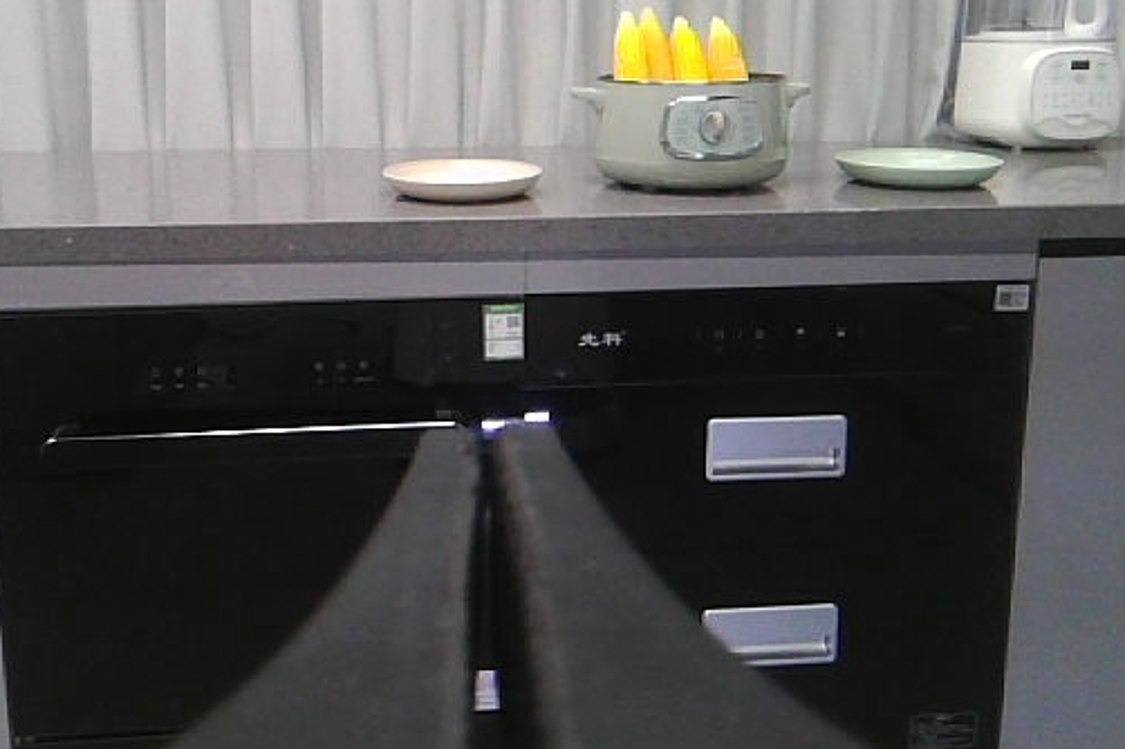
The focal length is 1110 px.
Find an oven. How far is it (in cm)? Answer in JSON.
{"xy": [798, 451], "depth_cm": 129.3}
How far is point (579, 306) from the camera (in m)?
1.236
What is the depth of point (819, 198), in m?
1.318
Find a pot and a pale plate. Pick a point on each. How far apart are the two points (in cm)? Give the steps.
Pot: pixel (673, 133), depth ≈ 129.6 cm
Pale plate: pixel (424, 178), depth ≈ 140.0 cm
Difference in the image plane ≈ 30.0 cm
Depth difference = 140.0 - 129.6 = 10.4 cm
Straight-line distance = √(difference in the image plane² + depth difference²) = √(30.0² + 10.4²) = 31.8 cm
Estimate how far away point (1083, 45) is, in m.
1.655
